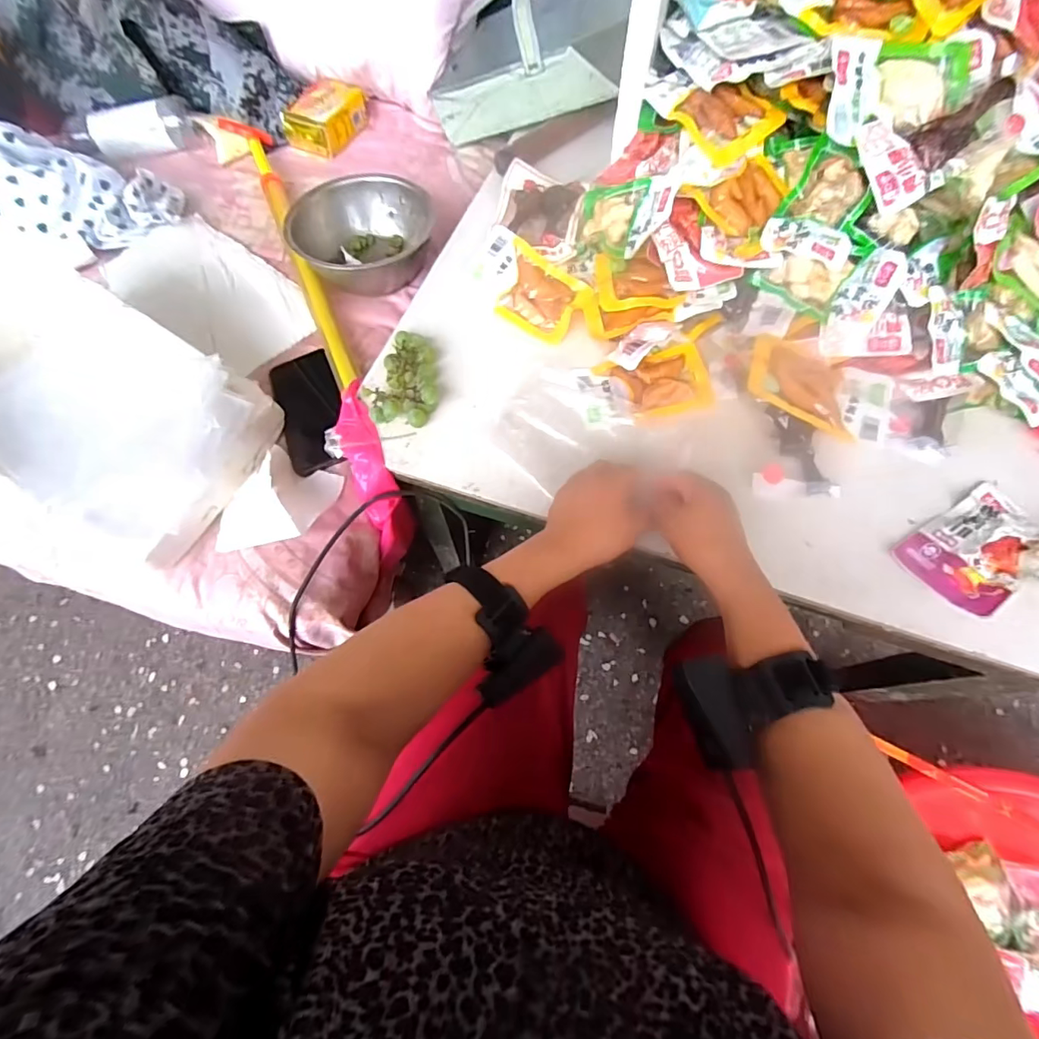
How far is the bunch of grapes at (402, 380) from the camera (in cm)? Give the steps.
Edge pixels: (405, 331), (405, 425)
Physical span ≈ 9.9 cm
Apparent span = 425 − 331 = 94 px
Focal length ≈ 500 px
Depth = focal length × physical span ÷ apparent span = 500 × 9.9 ÷ 94 = 52.7 cm
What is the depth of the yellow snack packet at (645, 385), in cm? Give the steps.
Edge pixels: (602, 388), (705, 363)
Physical span ≈ 11.0 cm
Apparent span = √((705 − 602)² + (388 − 363)²) = 106 px
Depth = focal length × physical span ÷ apparent span = 500 × 11.0 ÷ 106 = 51.9 cm
